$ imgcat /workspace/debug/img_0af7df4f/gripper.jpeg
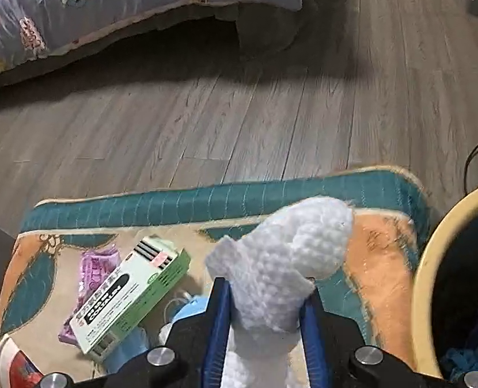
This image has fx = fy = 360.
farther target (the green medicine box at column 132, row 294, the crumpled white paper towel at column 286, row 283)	The green medicine box
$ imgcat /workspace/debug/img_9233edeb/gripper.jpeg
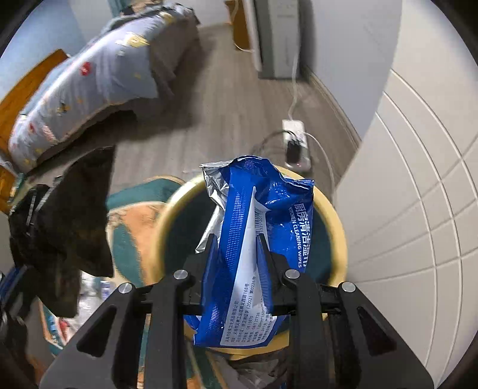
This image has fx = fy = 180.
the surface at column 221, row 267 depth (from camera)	10 centimeters
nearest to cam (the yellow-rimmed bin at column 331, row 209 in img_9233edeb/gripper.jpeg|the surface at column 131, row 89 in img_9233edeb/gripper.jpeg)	The yellow-rimmed bin at column 331, row 209 in img_9233edeb/gripper.jpeg
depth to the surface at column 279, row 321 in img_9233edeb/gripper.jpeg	10 centimeters
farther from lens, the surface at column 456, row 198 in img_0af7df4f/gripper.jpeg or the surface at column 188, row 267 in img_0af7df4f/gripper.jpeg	The surface at column 456, row 198 in img_0af7df4f/gripper.jpeg
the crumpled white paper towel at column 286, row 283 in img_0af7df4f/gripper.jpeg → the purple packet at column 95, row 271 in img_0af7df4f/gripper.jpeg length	31 centimeters
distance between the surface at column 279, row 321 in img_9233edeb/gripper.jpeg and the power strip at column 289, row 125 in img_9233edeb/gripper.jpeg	65 centimeters
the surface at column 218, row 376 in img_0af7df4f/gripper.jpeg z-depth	8 centimeters
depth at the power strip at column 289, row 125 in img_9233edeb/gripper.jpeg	62 centimeters
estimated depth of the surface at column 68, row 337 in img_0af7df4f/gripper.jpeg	32 centimeters
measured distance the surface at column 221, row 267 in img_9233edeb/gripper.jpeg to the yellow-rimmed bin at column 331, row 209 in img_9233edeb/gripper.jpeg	18 centimeters
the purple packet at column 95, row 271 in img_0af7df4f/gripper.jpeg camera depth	36 centimeters
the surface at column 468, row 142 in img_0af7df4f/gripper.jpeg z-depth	58 centimeters
